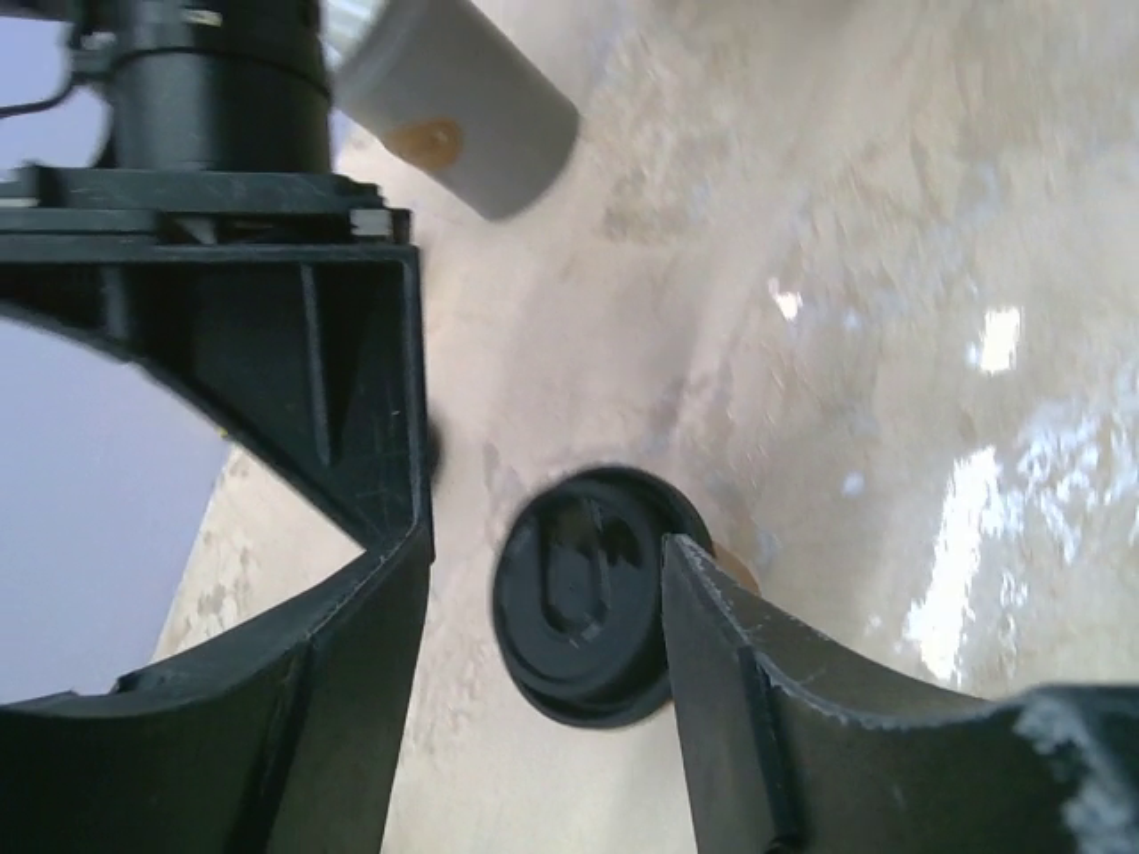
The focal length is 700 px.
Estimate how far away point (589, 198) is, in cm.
45.4
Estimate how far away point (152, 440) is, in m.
0.625
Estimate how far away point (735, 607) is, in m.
0.101
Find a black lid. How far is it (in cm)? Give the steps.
Location: (575, 600)
Opposite edges: (558, 719), (628, 470)
Apparent size = sqrt((628 - 558)^2 + (719 - 470)^2) = 259 px
True size ≈ 8.4 cm
Depth = focal length * true size / apparent size = 700 * 8.4 / 259 = 22.7 cm
